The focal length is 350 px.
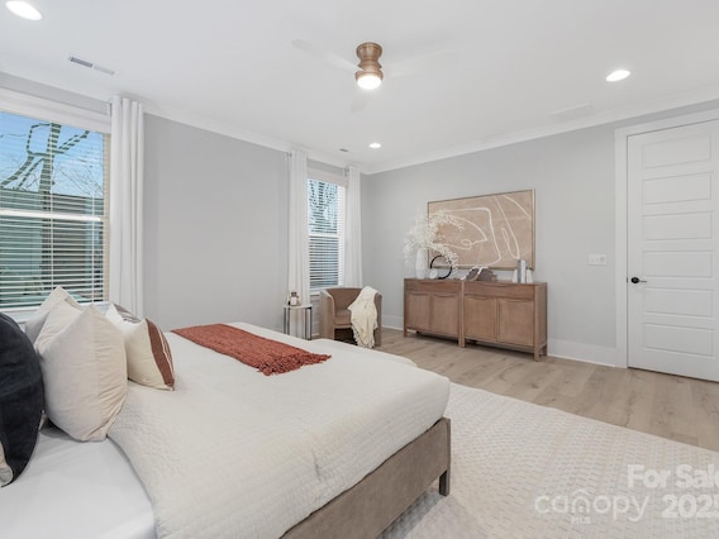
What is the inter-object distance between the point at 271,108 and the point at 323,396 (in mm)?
3155

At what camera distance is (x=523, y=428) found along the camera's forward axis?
239 centimetres

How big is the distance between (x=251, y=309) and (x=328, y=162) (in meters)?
2.45

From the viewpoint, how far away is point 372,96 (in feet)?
10.8

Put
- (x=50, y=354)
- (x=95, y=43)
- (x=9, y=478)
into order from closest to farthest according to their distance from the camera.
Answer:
(x=9, y=478)
(x=50, y=354)
(x=95, y=43)

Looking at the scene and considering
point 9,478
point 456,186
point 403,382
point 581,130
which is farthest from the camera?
point 456,186

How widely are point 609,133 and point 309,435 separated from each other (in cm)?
436

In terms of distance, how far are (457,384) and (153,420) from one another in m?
2.69

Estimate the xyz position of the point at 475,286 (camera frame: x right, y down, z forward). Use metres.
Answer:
(1.45, 0.21, 4.36)

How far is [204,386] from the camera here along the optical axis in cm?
152

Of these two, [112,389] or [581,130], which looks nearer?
[112,389]

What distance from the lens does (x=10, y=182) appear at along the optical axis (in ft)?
8.99

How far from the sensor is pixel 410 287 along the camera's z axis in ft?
16.5

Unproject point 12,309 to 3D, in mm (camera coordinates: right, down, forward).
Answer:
(-2814, 322, 2755)

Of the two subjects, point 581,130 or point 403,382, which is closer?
point 403,382

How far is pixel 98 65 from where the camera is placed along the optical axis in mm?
2739

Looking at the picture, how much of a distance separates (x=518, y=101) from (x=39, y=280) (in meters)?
4.64

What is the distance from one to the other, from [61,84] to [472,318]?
15.7ft

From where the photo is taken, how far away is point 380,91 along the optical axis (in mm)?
3188

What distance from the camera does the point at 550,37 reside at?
2.43 m

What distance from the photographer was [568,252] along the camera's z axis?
160 inches

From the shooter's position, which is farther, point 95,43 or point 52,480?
point 95,43

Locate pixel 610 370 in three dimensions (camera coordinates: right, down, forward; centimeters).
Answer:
(261, 104, 365)
